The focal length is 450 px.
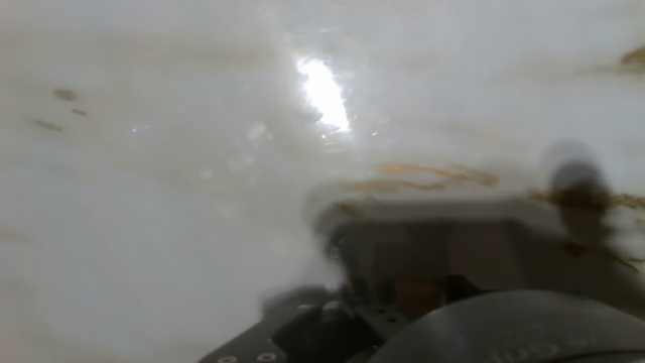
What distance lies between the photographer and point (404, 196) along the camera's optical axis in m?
0.216

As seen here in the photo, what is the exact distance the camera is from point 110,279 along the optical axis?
0.221m

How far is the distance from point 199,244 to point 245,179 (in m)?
0.038

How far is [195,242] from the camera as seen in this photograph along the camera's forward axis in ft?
0.720

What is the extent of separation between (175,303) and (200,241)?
32 mm

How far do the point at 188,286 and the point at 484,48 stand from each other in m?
0.179

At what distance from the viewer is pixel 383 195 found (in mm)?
216

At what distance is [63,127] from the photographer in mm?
217

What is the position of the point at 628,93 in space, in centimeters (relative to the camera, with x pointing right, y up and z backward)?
(13.8, 4.2, -21.1)

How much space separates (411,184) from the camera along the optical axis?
21.6 cm

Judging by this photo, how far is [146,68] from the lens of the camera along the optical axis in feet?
0.704

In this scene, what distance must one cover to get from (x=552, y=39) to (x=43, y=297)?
0.889 ft

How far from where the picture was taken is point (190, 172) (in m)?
0.217

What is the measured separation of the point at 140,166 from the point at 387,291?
132mm

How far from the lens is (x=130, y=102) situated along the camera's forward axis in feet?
0.708

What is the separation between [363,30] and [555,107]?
0.096m

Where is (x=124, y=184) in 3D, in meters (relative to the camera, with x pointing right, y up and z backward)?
(-0.098, 0.000, -0.218)

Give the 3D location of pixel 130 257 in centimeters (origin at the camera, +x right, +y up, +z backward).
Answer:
(-9.6, -3.6, -22.1)
